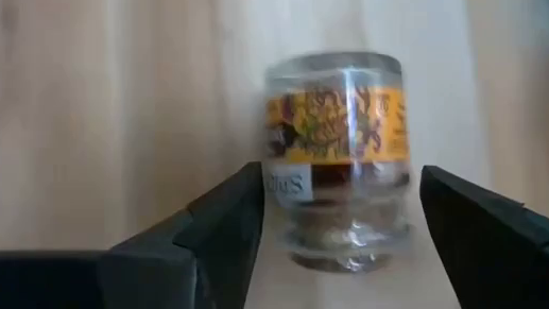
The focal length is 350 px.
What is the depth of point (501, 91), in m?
0.14
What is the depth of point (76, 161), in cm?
11.6
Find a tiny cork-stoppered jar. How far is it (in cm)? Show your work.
Position in the image: (337, 156)
Edge pixels: (336, 53), (336, 271)
Span in the image = 271 - 53 = 218 px
Actual span ≈ 5.7 cm
Distance from the camera = focal length × actual span / span in the image = 350 × 5.7 / 218 = 9.2 cm
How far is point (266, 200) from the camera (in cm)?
12.2
